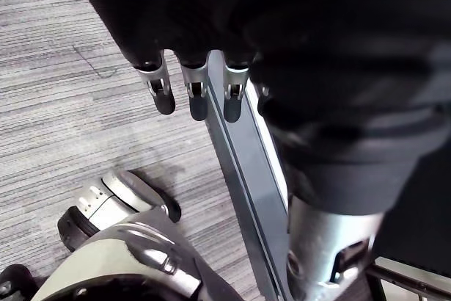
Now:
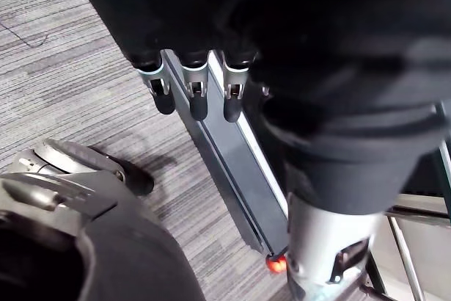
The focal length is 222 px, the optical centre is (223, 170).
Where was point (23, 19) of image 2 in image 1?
[100, 53]
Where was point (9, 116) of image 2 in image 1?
[70, 133]
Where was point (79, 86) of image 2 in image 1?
[134, 116]
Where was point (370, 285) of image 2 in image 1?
out of view
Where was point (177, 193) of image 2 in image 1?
[200, 227]
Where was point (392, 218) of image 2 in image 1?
[425, 298]
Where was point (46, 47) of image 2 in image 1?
[114, 79]
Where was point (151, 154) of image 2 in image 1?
[184, 185]
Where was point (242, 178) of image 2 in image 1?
[269, 227]
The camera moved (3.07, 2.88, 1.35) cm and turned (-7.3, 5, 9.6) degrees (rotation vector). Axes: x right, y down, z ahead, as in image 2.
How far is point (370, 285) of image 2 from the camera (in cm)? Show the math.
In image 1: out of view, so can't triangulate
Depth by eye ≈ 85.4 cm
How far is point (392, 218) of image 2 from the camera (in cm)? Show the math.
In image 1: (425, 298)
Lens distortion: small
Corrected for the turn = (425, 298) rotated by (7.3, -5, -9.6) degrees = (397, 226)
Parallax in y = 226 - 218 = 8 px, too small to triangulate
Depth by eye ≈ 58.7 cm
